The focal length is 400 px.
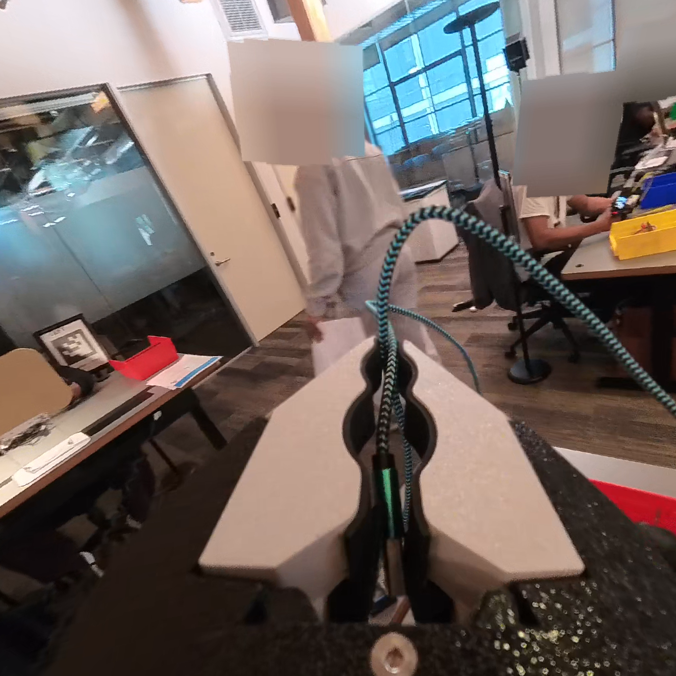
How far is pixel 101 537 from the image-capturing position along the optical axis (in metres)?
2.169

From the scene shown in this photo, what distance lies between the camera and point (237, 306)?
4408mm

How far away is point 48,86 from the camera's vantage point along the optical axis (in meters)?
3.401

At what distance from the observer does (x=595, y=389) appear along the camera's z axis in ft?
6.291

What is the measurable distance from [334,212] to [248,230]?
144.33 inches

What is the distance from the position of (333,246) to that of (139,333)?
3.211m

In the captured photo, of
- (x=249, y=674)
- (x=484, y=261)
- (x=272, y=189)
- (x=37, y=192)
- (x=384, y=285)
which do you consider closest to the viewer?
(x=249, y=674)

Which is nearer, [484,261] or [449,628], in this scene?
[449,628]

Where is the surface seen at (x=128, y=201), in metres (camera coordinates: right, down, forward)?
(-1.703, -1.106, 3.781)

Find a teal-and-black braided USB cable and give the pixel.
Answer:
(583, 313)

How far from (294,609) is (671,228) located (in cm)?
198.0

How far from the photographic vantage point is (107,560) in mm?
2088

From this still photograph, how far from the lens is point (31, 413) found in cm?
139.9

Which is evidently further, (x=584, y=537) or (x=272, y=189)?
(x=272, y=189)

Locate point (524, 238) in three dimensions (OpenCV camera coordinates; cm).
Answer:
(97.4, -50.1, 200.6)

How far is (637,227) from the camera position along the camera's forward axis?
1.659m

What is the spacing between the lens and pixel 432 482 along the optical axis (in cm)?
7.4

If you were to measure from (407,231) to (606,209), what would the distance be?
226.0cm
